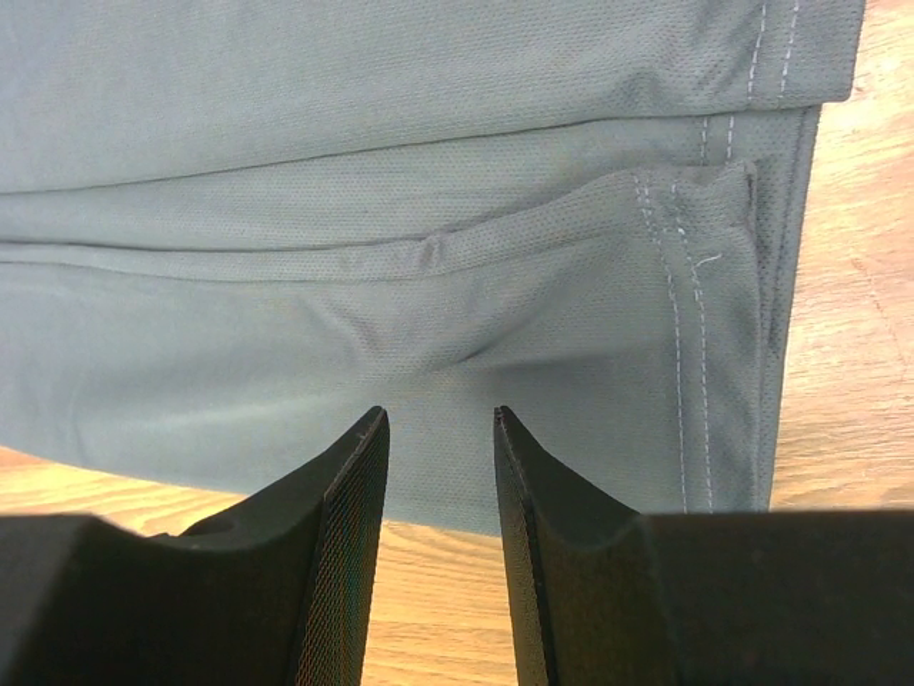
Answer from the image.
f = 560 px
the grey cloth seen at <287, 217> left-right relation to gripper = Left.
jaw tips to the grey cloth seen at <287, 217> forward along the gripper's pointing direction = 0.073 m.
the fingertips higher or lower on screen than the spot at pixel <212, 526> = Higher.
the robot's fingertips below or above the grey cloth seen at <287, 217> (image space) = Below.
